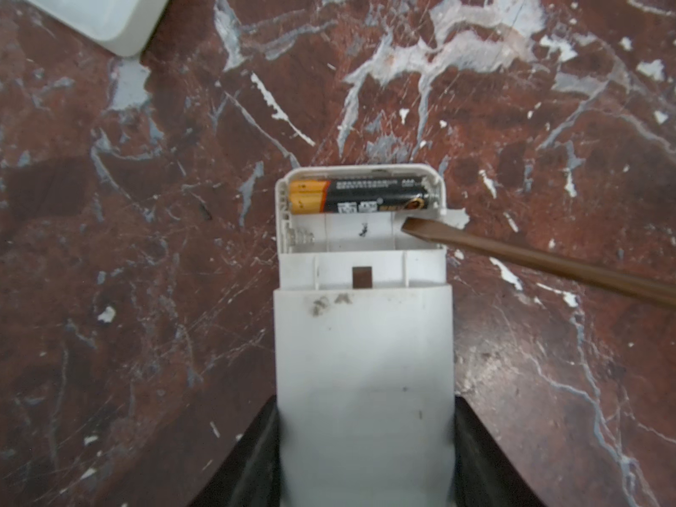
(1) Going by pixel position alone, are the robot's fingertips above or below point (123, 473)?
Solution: Above
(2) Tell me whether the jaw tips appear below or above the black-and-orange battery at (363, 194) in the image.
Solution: Below
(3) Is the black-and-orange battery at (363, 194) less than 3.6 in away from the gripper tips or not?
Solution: Yes
